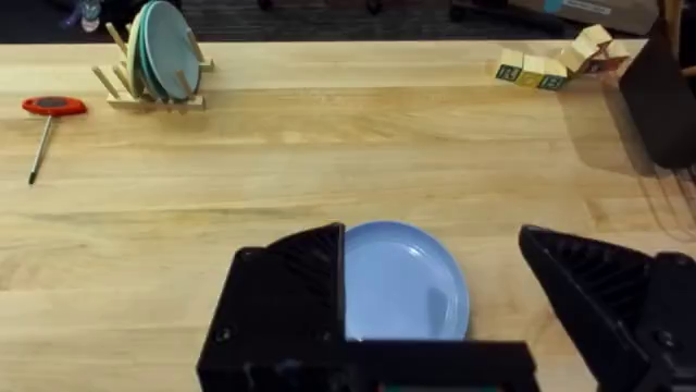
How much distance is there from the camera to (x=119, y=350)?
42.6cm

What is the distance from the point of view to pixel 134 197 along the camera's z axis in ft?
1.626

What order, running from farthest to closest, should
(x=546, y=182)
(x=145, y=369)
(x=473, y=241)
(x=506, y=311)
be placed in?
(x=546, y=182) > (x=473, y=241) > (x=506, y=311) > (x=145, y=369)

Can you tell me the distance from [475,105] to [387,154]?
0.154 m

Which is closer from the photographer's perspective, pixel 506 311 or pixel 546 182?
pixel 506 311

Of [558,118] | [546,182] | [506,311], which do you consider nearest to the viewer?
[506,311]

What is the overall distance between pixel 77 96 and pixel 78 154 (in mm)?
96

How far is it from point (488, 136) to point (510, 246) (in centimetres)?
15.7

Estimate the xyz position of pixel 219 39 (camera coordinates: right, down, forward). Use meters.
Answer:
(-0.557, -0.708, 1.753)

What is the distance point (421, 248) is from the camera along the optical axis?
0.469 m

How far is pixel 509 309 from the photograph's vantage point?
45.6 centimetres

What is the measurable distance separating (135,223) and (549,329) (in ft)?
1.649

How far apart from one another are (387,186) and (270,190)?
5.94 inches

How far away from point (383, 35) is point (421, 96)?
136.6 centimetres

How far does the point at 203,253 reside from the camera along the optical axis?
0.470 m

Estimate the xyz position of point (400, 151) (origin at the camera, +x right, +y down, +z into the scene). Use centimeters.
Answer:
(7.5, -6.5, 53.3)

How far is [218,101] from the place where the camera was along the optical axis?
55.8 centimetres

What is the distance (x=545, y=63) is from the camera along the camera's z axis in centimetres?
56.2

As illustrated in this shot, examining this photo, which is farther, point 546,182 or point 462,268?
point 546,182

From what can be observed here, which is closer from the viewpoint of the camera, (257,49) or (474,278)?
(474,278)

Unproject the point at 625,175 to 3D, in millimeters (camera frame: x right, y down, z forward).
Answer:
(375, -32, 527)

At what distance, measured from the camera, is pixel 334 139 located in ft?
1.762

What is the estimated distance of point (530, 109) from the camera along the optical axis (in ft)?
1.858
